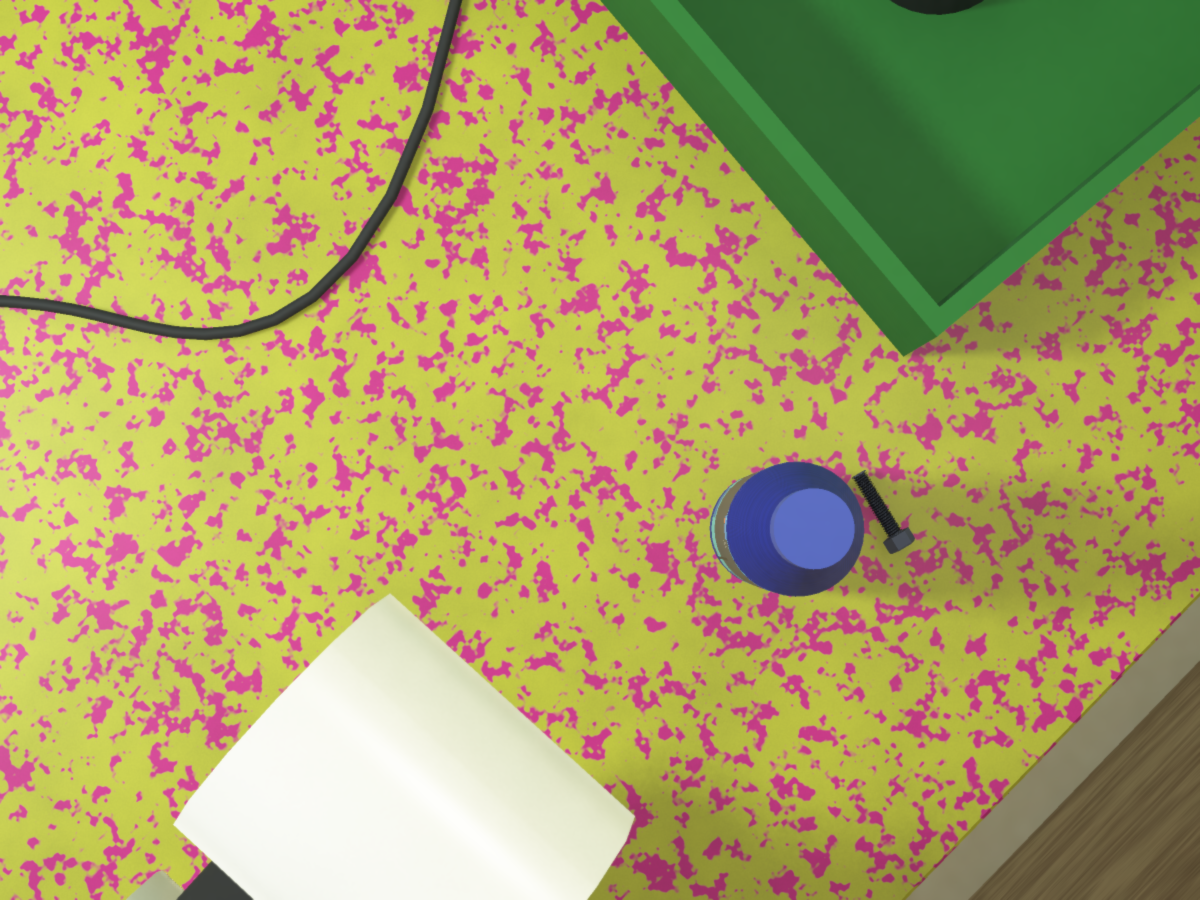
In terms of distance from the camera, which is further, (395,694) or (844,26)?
(844,26)

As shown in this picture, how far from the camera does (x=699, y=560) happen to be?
723 millimetres

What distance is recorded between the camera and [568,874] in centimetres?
30.2

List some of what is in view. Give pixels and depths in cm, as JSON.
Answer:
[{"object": "bottle", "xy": [788, 529], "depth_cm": 55.6}]

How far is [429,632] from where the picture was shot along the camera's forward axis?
330 millimetres

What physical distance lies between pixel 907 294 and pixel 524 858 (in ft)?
1.351

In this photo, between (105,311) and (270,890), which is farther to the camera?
(105,311)

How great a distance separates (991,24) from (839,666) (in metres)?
0.321

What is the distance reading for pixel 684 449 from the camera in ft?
2.382

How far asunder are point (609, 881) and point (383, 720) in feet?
1.449

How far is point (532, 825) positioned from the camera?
11.96 inches

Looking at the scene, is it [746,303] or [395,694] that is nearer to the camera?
[395,694]

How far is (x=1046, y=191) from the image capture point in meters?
0.729

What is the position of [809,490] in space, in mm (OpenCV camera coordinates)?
(78, 15, 557)

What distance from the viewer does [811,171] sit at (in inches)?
25.87

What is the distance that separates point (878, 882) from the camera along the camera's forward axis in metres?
0.714

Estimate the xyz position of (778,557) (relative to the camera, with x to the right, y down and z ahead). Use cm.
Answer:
(6.9, 4.1, 57.9)

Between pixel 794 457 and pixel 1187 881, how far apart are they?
73.2 centimetres
